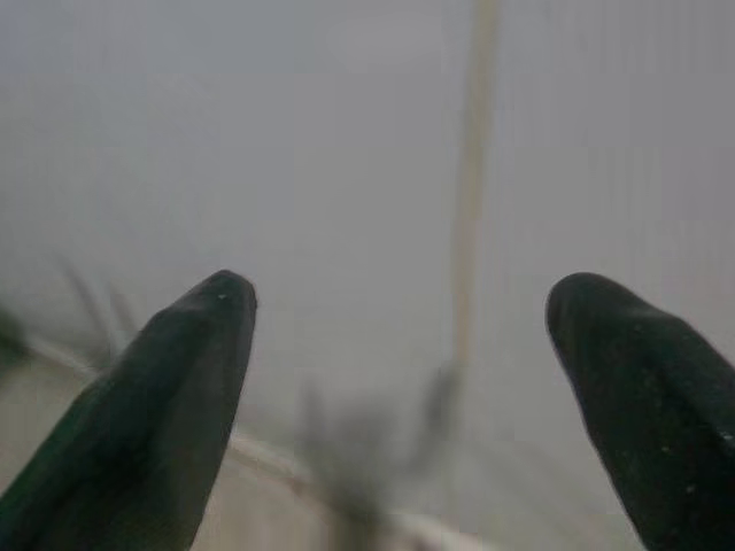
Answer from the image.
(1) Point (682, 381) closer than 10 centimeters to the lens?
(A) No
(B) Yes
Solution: B
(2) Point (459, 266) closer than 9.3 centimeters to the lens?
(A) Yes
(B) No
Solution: B
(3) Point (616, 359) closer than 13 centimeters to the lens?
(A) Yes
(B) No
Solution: A
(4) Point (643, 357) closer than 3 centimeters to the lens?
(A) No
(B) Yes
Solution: A
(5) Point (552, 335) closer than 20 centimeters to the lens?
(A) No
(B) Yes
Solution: B
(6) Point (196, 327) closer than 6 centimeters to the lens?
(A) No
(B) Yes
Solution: A
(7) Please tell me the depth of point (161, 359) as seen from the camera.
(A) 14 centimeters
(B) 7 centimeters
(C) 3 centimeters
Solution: B
